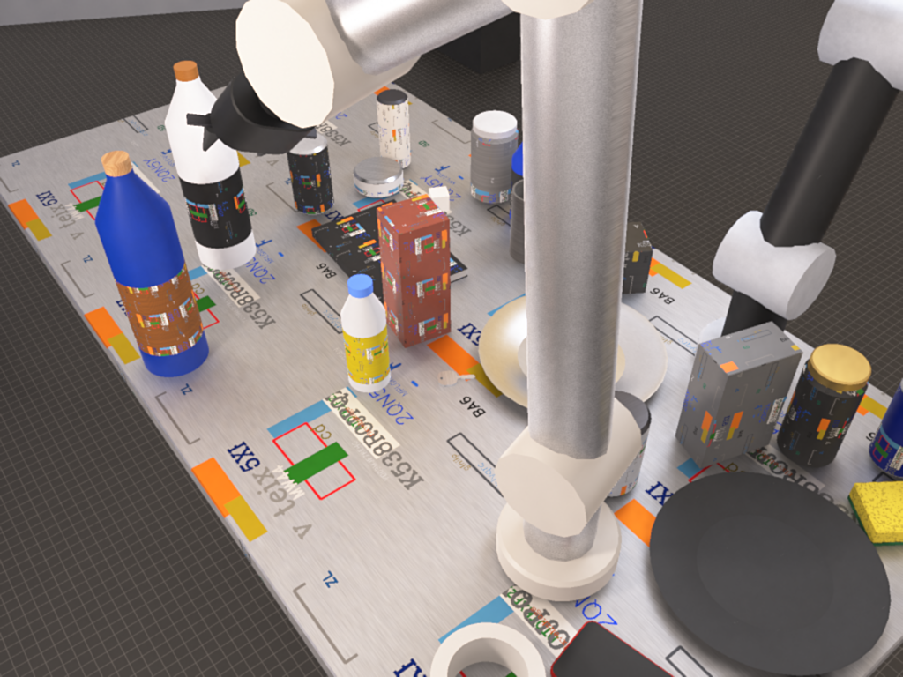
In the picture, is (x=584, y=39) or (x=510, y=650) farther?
(x=510, y=650)

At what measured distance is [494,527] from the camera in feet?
3.193

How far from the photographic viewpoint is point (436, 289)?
114.8cm

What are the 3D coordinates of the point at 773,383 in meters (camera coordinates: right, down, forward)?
(0.365, 0.051, 0.970)

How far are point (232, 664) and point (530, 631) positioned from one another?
981 mm

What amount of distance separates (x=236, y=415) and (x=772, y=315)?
68.4 cm

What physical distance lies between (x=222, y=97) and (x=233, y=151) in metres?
0.453

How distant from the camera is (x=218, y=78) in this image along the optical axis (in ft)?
11.422

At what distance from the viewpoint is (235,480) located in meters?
1.025

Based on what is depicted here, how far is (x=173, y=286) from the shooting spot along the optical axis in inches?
42.04

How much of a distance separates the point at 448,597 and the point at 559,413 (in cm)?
27.8

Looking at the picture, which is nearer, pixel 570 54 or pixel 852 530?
pixel 570 54

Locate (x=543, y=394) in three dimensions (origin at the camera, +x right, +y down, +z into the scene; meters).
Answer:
(0.081, 0.049, 0.751)

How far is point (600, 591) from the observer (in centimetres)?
91.3

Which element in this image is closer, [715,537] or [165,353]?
[715,537]

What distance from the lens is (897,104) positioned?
10.747ft

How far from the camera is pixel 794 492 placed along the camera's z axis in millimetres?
989
